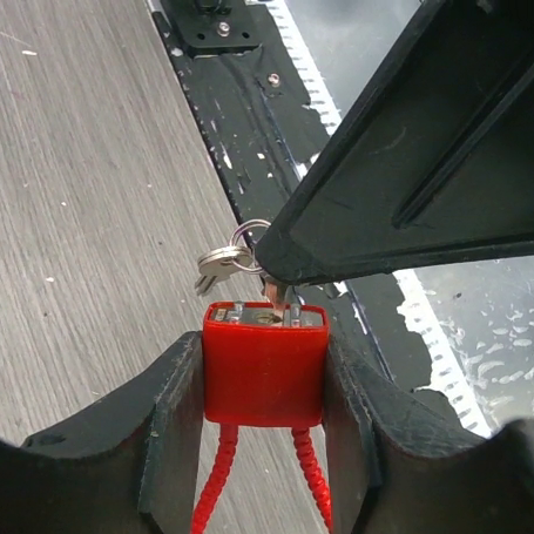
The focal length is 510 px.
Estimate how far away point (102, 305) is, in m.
0.298
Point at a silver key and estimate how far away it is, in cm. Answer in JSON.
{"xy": [220, 263], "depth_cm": 14.7}
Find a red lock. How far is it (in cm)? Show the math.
Pixel: (264, 349)
Opposite edges: (261, 426), (266, 303)
Apparent size = √((266 - 261)² + (426 - 303)²) = 123 px
Real size ≈ 3.3 cm
Distance from the camera = focal length × real size / apparent size = 510 × 3.3 / 123 = 13.7 cm
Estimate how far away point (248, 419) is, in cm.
13.8
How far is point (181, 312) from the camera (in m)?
0.316
